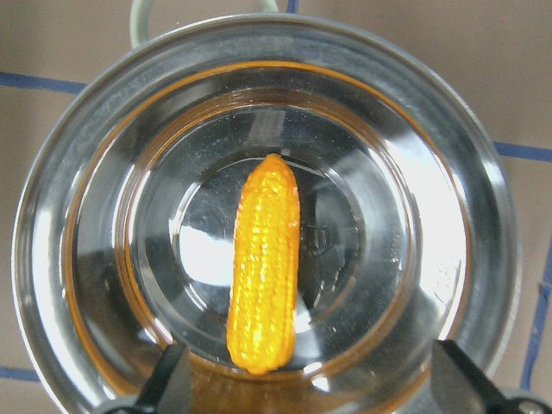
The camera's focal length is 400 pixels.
What's the camera depth reading for pixel (97, 391)? (in mm) Leave out the unit.
206
What's the camera depth reading for pixel (174, 121)? (in mm) Leave out the unit.
234
What's the camera depth reading for pixel (260, 52)? (in mm) Leave out the unit.
193
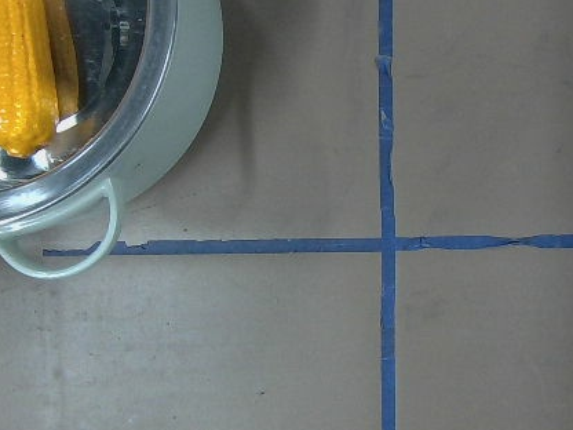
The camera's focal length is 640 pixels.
What's the camera depth reading for pixel (507, 259)? (in mm) Leave out the unit.
450
What's the camera depth reading for pixel (470, 279)? (in mm) Leave out the unit.
453
What's the camera depth reading for pixel (225, 36)? (in mm) Leave out the unit.
456
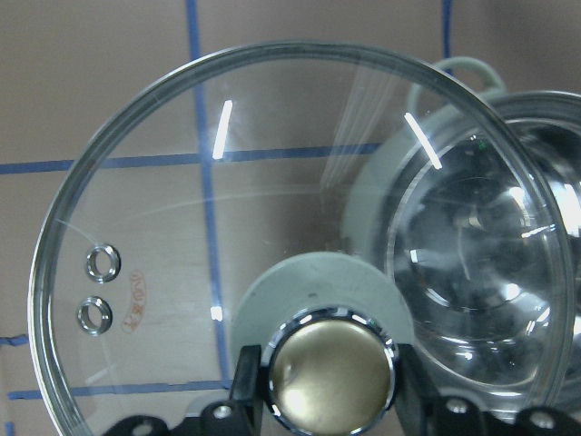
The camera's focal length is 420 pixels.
What's the camera depth reading for pixel (202, 40)? (in mm) Leave out the unit.
398
What's the camera depth reading for pixel (326, 418)? (in mm) Leave out the unit.
130
What's the camera depth reading for pixel (78, 53)? (in mm) Leave out the unit.
399
